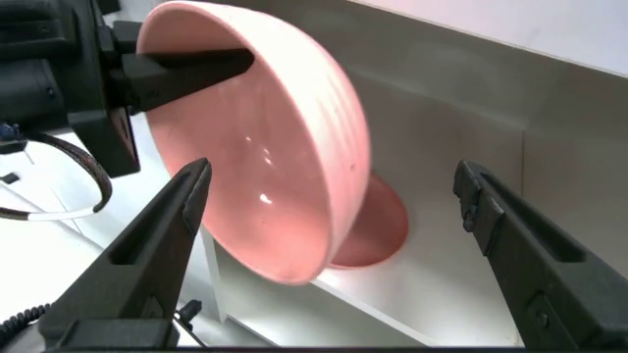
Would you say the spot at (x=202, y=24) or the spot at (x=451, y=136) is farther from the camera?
The spot at (x=451, y=136).
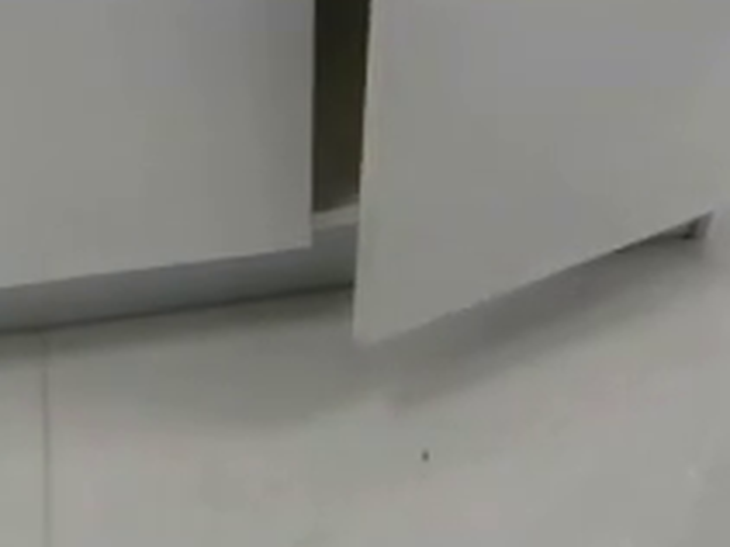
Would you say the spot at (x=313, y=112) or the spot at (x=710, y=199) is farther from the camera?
The spot at (x=710, y=199).
